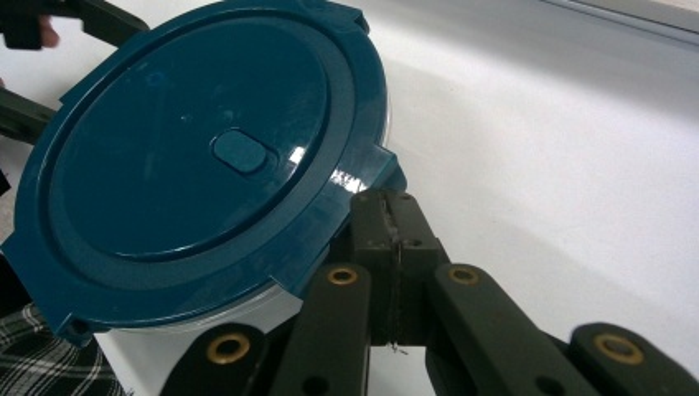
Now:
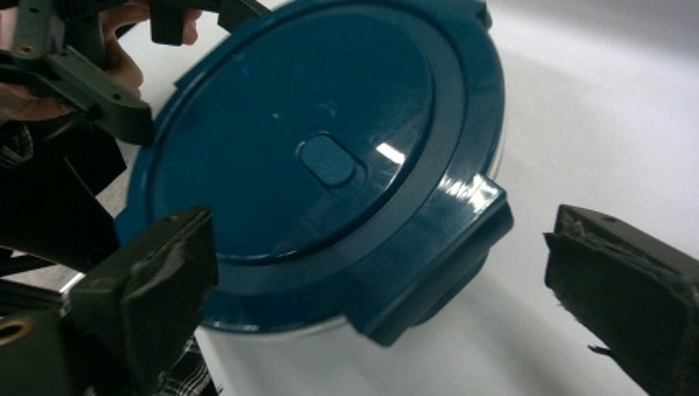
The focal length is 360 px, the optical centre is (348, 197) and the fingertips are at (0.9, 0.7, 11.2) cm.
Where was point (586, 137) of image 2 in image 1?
[457, 129]
